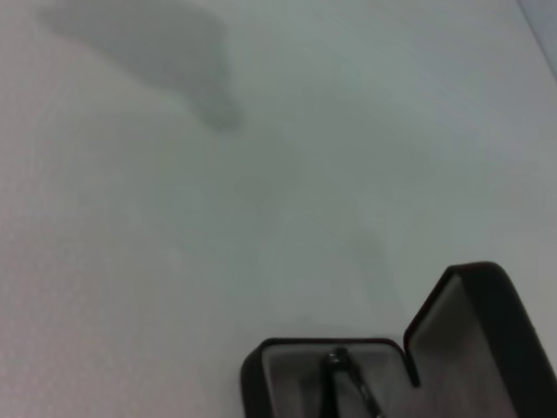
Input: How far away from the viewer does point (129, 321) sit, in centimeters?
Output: 23.1 centimeters.
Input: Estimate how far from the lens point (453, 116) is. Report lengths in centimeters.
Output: 39.3 centimeters.
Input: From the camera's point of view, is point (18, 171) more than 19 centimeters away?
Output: Yes.
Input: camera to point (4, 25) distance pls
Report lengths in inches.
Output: 10.3 inches.
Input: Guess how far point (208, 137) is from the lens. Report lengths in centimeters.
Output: 28.9 centimeters.
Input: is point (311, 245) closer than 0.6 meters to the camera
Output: Yes.
